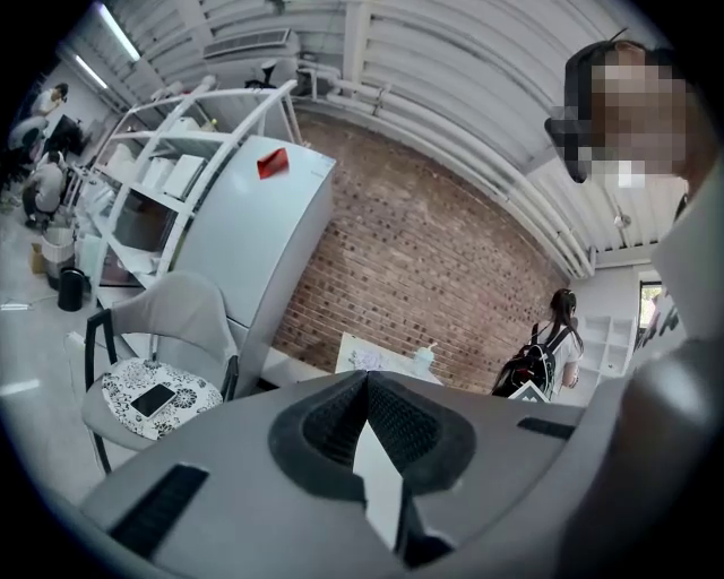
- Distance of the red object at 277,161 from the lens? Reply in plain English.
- From the look of it, the red object at 277,161 is 65.4 cm from the camera.
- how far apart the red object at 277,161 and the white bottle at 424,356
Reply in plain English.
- Going straight from the red object at 277,161 to the white bottle at 424,356 covers 124.4 cm.
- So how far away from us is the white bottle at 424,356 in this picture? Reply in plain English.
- From the viewpoint of this photo, the white bottle at 424,356 is 85.9 cm away.
